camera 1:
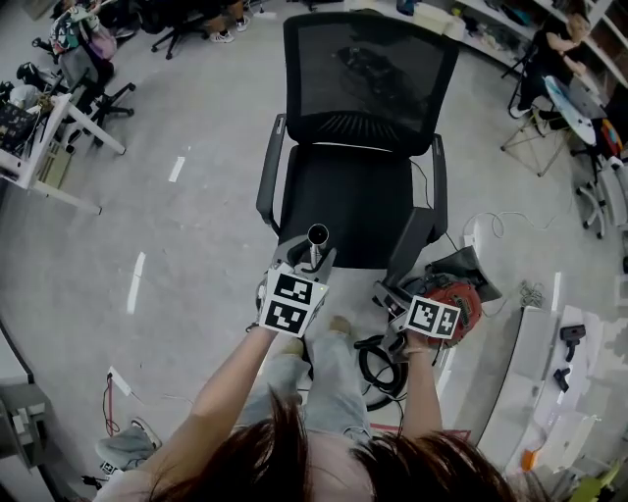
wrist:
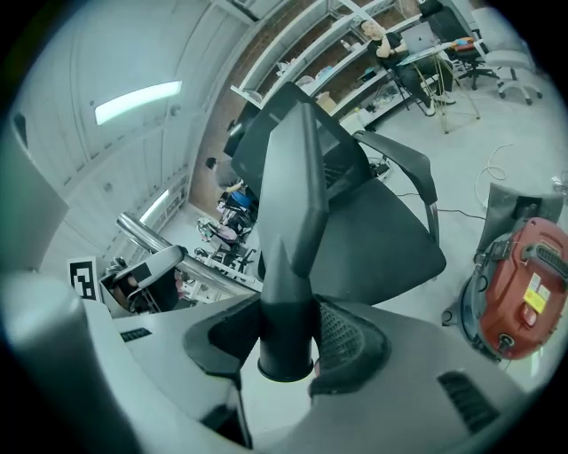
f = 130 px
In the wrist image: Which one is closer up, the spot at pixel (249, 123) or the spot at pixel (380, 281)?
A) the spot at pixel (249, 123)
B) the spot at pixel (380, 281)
B) the spot at pixel (380, 281)
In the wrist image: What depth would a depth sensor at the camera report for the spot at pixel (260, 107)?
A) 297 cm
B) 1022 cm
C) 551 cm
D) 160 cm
D) 160 cm
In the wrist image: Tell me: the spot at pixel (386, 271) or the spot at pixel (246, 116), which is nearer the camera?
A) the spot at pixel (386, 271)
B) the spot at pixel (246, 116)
A) the spot at pixel (386, 271)
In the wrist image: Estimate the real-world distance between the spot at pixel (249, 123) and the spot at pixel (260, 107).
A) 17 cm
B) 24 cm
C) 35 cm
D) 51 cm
D) 51 cm
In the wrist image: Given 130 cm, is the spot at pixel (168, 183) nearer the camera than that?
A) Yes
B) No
B) No
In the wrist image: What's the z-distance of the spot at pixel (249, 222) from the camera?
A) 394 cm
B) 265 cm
B) 265 cm
